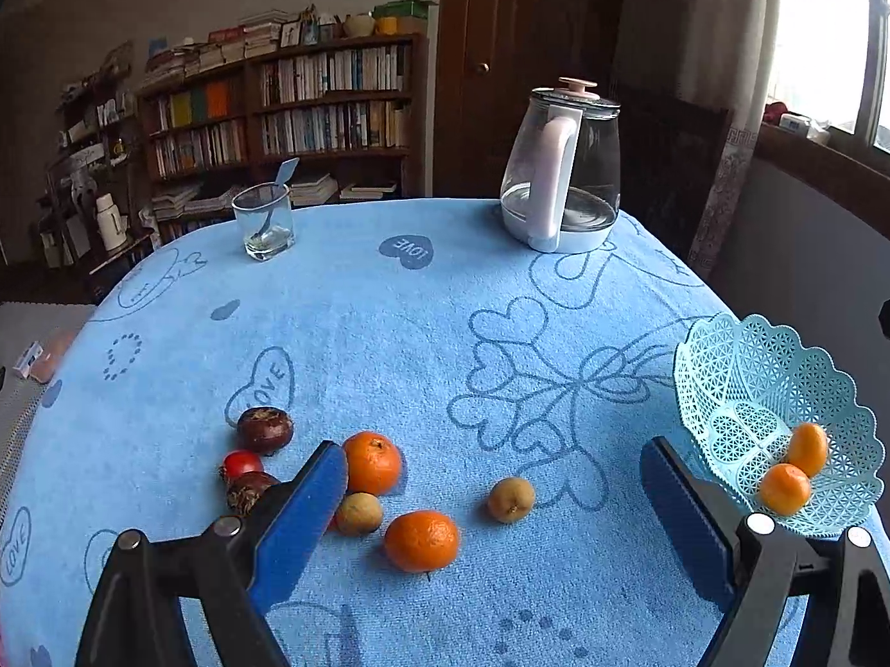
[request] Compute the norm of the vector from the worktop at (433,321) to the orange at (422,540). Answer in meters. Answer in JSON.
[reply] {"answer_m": 0.207}
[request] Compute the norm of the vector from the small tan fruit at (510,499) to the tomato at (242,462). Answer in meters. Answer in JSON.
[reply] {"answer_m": 0.165}
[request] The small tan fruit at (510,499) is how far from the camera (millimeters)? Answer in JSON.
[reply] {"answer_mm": 207}
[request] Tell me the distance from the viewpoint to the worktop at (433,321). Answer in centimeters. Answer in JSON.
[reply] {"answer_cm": 34.6}
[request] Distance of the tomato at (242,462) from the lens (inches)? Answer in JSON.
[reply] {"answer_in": 7.8}
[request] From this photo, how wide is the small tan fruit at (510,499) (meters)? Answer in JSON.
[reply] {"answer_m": 0.028}
